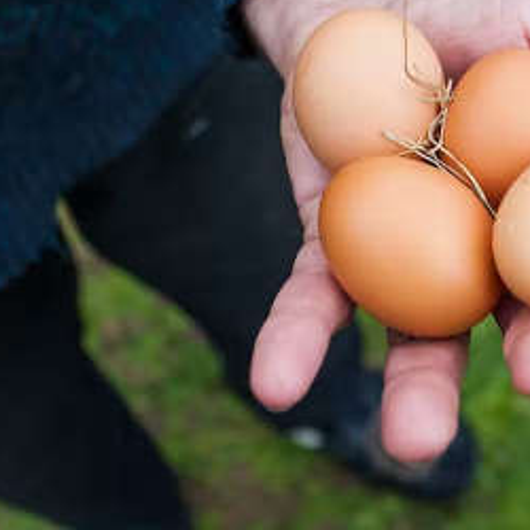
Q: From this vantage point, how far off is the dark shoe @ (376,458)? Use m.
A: Roughly 1.29 metres.
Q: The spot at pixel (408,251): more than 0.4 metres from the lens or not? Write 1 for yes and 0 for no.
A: 1
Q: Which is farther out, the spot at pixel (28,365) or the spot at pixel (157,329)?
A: The spot at pixel (157,329).
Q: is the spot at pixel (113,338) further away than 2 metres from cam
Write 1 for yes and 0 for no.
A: 0
